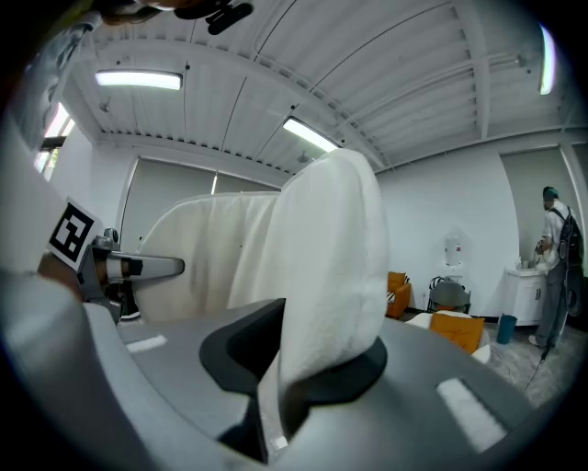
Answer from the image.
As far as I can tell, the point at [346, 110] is 1.5m from the camera.
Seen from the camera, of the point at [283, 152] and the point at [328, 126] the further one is the point at [283, 152].
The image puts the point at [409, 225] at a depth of 2.0m.
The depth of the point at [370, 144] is 2.0m.
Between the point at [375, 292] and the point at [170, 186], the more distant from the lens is the point at [170, 186].
